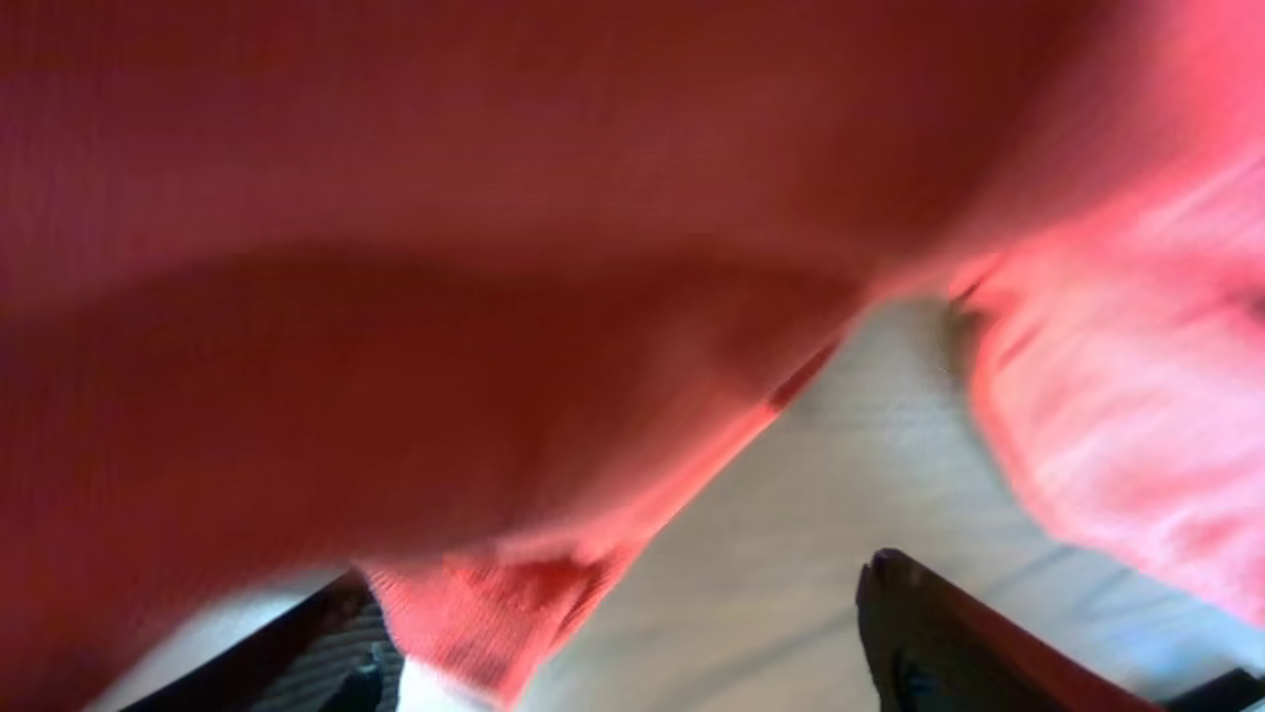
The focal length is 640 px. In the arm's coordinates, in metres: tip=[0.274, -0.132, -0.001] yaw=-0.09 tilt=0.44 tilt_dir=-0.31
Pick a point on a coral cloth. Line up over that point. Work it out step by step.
Coral cloth: at (441, 250)
Spot straight below the gripper: (595, 519)
Offset right in the image ≈ -0.016 m
Offset up in the image ≈ 0.047 m
Image right, in the arm's axes = (cos(yaw), sin(yaw)) = (cos(-0.09), sin(-0.09)) = (0.996, -0.090)
Image up, in the arm's axes = (-sin(yaw), cos(yaw)) = (0.090, 0.996)
Move = offset right * image right + offset up * image up = -0.016 * (0.996, -0.090) + 0.047 * (0.090, 0.996) = (-0.012, 0.048) m
Target = tip + move = (0.274, -0.132) + (-0.012, 0.048) = (0.262, -0.084) m
Distance to move = sqrt((-0.012)^2 + 0.048^2) = 0.049 m
Lined up already (within 0.02 m)? 0.049 >= 0.02, so no
